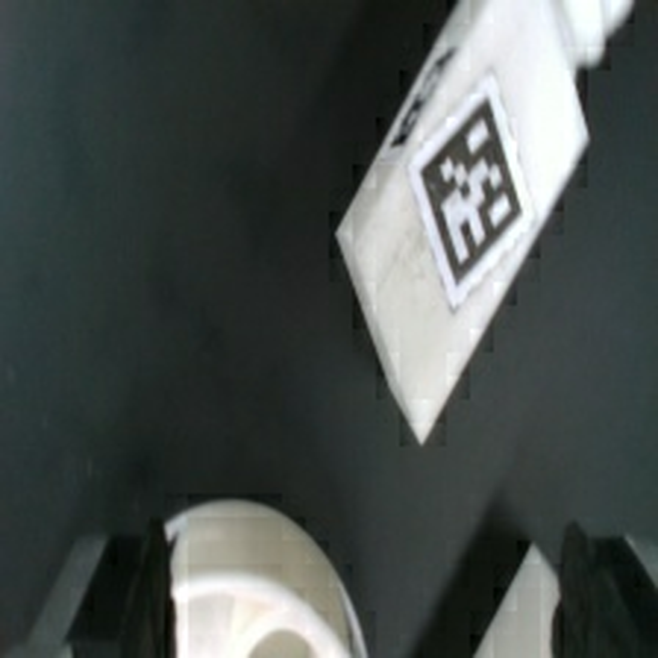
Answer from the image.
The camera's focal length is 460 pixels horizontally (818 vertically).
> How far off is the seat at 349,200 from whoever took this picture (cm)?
Can't see any seat
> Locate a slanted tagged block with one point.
450,210
